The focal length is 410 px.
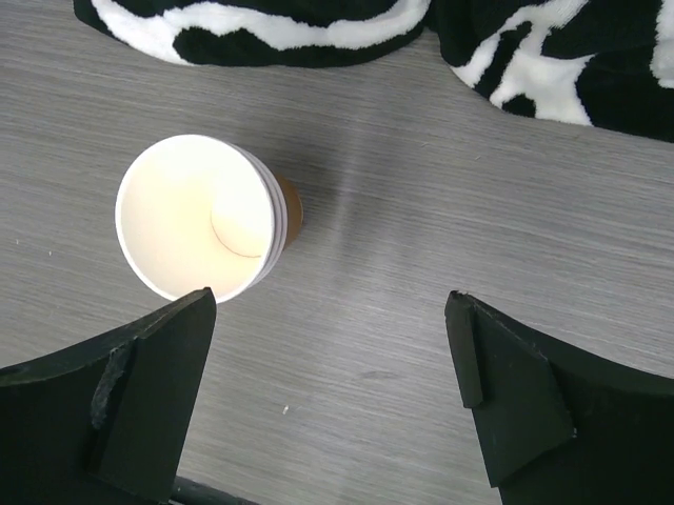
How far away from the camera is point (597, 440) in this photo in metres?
0.065

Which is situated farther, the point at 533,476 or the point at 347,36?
the point at 347,36

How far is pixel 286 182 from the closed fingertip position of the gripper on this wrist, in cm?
16.8

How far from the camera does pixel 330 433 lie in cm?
34.2

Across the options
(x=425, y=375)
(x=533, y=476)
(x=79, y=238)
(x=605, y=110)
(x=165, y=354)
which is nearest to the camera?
(x=533, y=476)

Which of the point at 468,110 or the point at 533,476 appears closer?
the point at 533,476

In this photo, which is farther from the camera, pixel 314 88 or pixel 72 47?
pixel 72 47

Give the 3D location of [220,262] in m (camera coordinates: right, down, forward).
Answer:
(-0.076, 0.007, 0.267)

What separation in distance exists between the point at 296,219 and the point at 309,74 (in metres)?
0.111

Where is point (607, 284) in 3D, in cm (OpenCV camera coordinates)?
(19.1, 2.3, 29.1)

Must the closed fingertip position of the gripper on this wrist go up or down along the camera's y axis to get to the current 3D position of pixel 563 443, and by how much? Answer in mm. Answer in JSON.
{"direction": "down", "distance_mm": 17}

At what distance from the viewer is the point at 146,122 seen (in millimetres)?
333

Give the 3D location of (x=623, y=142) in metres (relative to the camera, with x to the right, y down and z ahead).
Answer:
(0.194, -0.075, 0.277)

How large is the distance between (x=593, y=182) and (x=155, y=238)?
0.948ft

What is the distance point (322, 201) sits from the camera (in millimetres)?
317

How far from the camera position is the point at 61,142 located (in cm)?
34.8

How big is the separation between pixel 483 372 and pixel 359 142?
22.6 cm

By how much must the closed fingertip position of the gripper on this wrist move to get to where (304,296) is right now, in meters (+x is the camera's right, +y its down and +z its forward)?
(-0.024, 0.017, 0.180)

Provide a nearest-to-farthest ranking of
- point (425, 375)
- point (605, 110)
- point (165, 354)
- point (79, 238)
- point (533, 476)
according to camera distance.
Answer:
point (533, 476)
point (165, 354)
point (605, 110)
point (425, 375)
point (79, 238)

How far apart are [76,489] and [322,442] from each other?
29.4 centimetres

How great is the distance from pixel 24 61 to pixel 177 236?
24.4cm

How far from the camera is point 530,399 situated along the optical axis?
0.088 metres

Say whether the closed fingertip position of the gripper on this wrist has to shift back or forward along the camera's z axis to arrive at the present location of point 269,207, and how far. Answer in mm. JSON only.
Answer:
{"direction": "forward", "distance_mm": 54}

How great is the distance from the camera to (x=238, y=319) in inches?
13.47

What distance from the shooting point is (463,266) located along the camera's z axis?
0.306m

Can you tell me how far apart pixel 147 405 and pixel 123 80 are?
0.320 m

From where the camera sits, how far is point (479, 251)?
303mm
